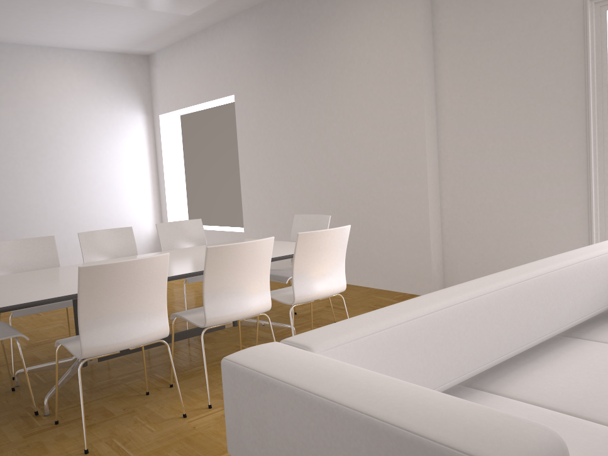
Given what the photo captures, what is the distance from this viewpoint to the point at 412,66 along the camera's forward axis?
540 centimetres

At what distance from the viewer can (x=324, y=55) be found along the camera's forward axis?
20.6 ft

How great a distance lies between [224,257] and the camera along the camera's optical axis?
3.16 metres

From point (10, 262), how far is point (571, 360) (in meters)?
3.91

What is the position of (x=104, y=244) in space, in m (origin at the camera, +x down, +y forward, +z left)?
(0.15, 4.76, 1.71)

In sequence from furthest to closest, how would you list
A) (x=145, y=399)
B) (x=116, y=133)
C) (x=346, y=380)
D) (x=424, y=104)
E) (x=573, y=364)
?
(x=116, y=133) > (x=424, y=104) > (x=145, y=399) > (x=573, y=364) > (x=346, y=380)

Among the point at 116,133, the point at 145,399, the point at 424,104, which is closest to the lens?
the point at 145,399

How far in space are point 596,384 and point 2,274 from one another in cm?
400

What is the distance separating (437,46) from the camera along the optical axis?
5.36 metres

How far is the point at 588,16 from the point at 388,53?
1.88 metres

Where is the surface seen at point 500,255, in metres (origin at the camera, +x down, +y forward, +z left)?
(0.25, 5.12, -1.79)

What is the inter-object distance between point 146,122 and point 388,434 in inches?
367

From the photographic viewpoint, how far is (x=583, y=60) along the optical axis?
4.38 meters

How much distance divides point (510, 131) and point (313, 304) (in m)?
2.44

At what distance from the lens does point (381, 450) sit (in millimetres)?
1003

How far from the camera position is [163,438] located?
112 inches

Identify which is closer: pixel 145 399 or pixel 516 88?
pixel 145 399

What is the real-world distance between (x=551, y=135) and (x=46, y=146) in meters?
7.20

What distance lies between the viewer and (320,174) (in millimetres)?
6569

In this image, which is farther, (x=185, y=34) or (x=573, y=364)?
(x=185, y=34)

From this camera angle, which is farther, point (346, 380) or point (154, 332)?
point (154, 332)

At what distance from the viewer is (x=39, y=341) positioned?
15.8 ft

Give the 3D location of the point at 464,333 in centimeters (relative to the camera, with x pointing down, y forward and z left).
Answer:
(34, 181, -52)
